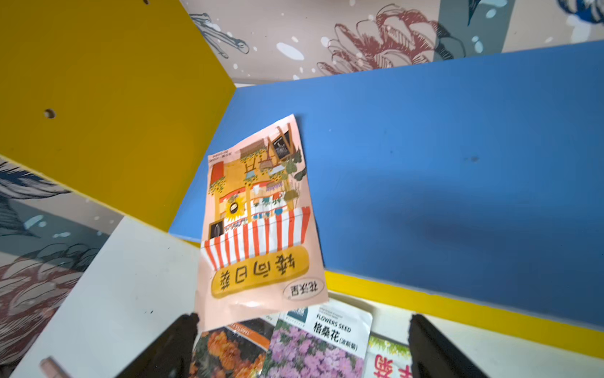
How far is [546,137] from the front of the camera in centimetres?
17.0

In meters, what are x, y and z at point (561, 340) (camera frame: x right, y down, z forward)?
(0.233, 0.127, 0.223)

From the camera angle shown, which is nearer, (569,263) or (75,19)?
(569,263)

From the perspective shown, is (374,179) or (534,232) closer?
(534,232)

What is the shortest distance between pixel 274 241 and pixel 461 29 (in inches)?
15.37

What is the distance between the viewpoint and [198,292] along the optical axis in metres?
0.21

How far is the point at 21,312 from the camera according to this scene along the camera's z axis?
18.49 inches

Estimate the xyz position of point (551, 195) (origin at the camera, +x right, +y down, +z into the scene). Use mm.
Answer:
(156, 4, 154)

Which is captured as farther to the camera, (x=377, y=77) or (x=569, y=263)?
(x=377, y=77)

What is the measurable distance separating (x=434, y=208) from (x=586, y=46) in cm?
17.2

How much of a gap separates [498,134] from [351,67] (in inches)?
13.78

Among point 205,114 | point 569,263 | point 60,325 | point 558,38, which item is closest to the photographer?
point 569,263

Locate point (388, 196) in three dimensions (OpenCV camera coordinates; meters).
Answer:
(0.067, 0.006, 0.190)

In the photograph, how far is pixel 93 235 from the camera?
54.2cm

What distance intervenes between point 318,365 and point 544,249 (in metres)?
0.23

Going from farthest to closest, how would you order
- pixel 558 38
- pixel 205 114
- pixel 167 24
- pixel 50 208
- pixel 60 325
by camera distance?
1. pixel 50 208
2. pixel 60 325
3. pixel 558 38
4. pixel 205 114
5. pixel 167 24

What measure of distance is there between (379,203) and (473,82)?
0.427 ft

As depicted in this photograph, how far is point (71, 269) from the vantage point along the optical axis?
52.0 centimetres

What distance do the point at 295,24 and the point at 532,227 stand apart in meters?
0.47

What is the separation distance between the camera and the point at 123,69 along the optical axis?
0.21m

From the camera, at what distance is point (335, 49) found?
0.47m

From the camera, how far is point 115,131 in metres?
0.20

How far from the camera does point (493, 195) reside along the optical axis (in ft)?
0.54
